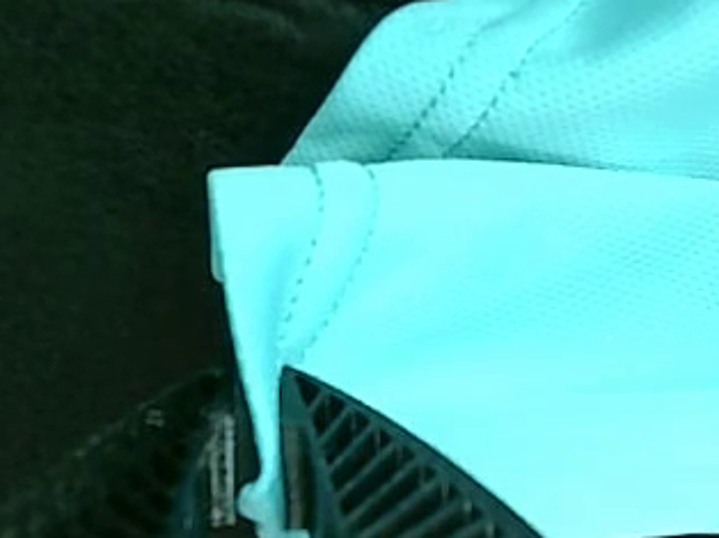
### Check whether the distance from the camera to pixel x=548, y=88 is below 300 millimetres.
Yes

### Compute the depth of pixel x=713, y=35 in camera coordinates.
149 millimetres

### Guess how far pixel x=362, y=74 is from the lens.
152 millimetres

